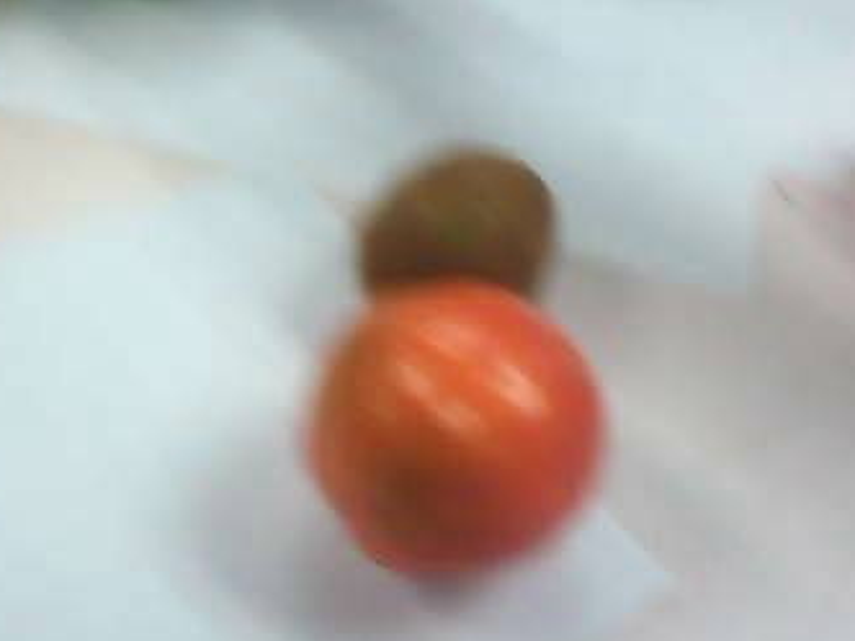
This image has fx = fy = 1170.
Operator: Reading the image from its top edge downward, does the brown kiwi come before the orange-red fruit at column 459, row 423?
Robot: yes
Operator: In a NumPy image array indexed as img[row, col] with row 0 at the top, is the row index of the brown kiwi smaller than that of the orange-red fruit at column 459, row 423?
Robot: yes
